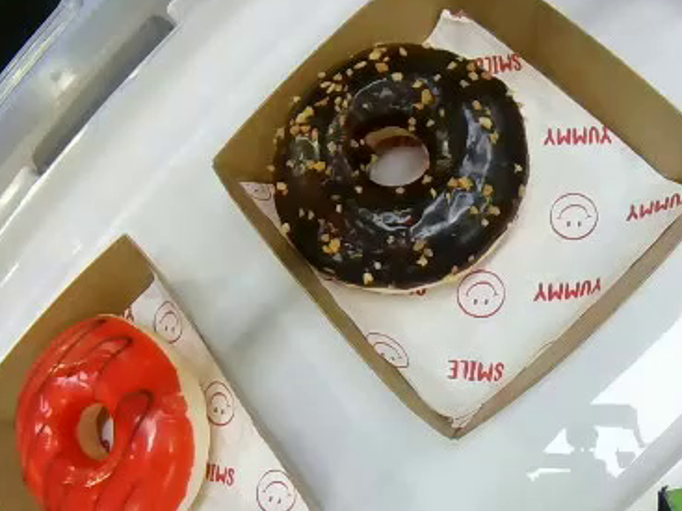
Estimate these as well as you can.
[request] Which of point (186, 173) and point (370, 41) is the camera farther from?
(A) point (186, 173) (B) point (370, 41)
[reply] A
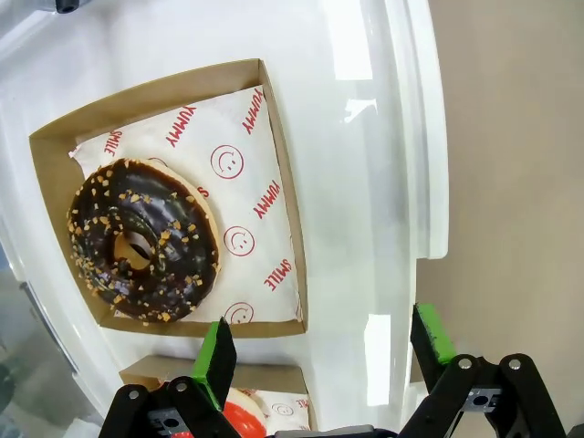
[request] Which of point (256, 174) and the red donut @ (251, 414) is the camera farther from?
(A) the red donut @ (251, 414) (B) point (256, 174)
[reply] A
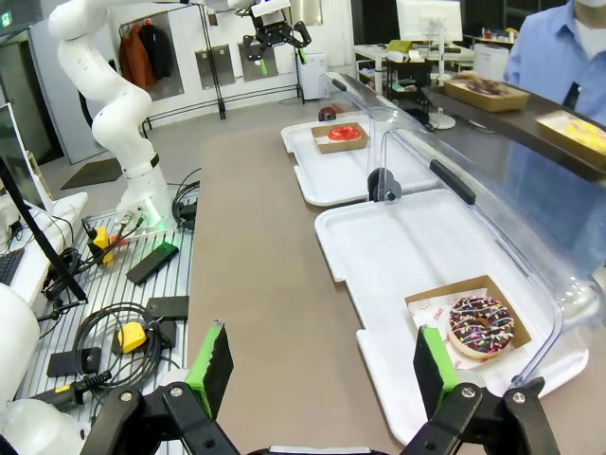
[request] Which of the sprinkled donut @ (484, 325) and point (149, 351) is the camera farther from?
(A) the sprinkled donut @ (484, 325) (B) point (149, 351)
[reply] B
